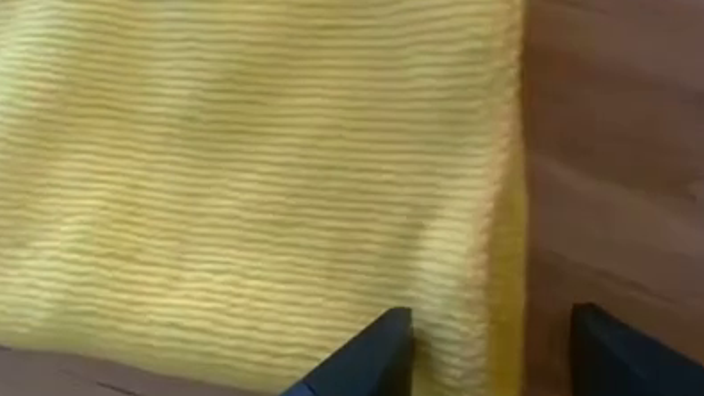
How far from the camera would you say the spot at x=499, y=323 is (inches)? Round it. 4 inches
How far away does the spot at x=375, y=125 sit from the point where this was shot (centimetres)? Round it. 11 centimetres
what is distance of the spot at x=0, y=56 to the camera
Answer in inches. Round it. 6 inches
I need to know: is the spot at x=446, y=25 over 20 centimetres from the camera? no
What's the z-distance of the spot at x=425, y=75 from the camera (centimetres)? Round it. 11 centimetres
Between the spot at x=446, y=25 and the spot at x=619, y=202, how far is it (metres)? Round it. 0.04 metres
